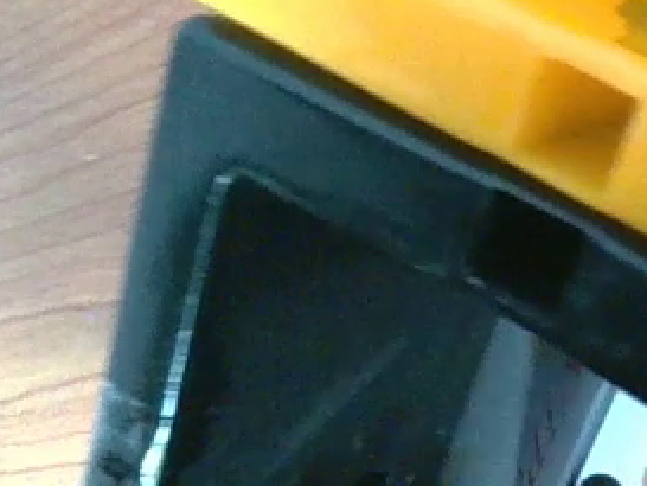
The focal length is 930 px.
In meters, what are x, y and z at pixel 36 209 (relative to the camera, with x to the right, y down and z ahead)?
(-0.064, -0.008, 0.222)

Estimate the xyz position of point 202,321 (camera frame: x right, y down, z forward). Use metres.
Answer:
(-0.010, 0.007, 0.083)

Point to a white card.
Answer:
[487, 439]

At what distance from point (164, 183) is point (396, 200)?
2.3 centimetres

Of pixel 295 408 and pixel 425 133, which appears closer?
pixel 425 133

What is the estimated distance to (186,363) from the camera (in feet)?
0.276

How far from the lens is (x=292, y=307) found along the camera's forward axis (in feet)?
0.304

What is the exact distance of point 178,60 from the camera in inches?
2.99

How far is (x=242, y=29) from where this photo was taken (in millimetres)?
73

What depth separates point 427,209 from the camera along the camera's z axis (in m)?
0.064

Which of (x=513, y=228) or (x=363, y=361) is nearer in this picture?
(x=513, y=228)

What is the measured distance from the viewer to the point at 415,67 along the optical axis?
0.204 ft

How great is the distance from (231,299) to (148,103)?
117mm

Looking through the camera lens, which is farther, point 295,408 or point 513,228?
point 295,408

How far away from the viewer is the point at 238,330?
0.087 meters

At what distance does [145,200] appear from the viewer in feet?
0.267
